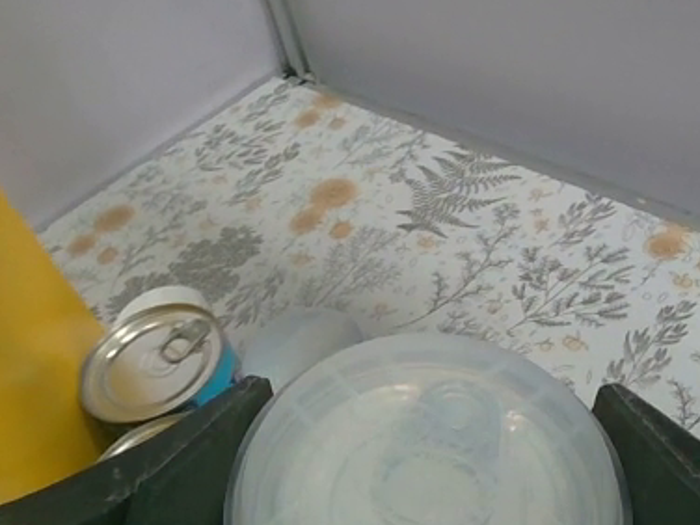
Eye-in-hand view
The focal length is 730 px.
The photo places the surface at (203, 192) at a depth of 737 mm.
The z-distance from the camera to the surface at (404, 298) is 566 mm.
The segment joining the surface at (112, 412) and the upright pale-lidded can located at (425, 484) has a length of 326 mm.
Of the two, the surface at (347, 220) and the upright pale-lidded can located at (425, 484), the one nearest the camera is the upright pale-lidded can located at (425, 484).
In this photo, of the surface at (112, 412) and the surface at (555, 51), the more distant one is the surface at (555, 51).
The surface at (66, 133) is farther from the camera than the surface at (388, 399) by 650 mm.
